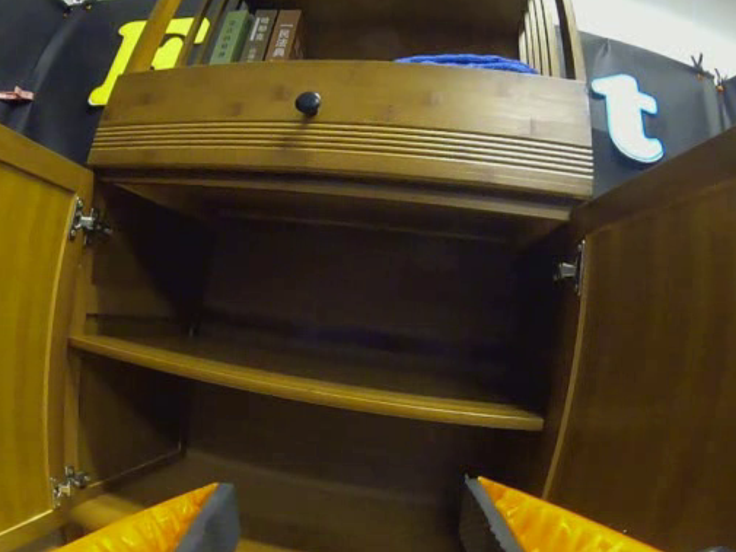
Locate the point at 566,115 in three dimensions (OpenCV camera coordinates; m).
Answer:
(0.198, -0.180, 0.410)

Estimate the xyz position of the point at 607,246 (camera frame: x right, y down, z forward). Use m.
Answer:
(0.191, -0.026, 0.338)

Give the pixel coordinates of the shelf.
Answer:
(314, 376)

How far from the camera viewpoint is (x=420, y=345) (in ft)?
2.512

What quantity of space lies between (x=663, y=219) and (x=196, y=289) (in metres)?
0.708

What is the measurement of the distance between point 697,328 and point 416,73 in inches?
14.83

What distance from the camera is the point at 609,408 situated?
0.968ft

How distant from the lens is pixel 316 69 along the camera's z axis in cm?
45.4

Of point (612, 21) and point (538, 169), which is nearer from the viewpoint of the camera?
point (538, 169)

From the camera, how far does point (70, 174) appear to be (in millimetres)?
437

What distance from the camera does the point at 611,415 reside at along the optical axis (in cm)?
29.0

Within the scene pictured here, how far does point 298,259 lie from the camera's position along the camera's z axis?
31.61 inches

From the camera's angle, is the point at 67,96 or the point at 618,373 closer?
the point at 618,373

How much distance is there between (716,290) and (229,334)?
0.743 metres

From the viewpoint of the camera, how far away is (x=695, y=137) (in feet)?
3.218

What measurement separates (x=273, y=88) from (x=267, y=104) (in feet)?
0.079

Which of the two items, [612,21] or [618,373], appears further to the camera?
[612,21]

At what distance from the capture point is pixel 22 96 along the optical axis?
87.3cm
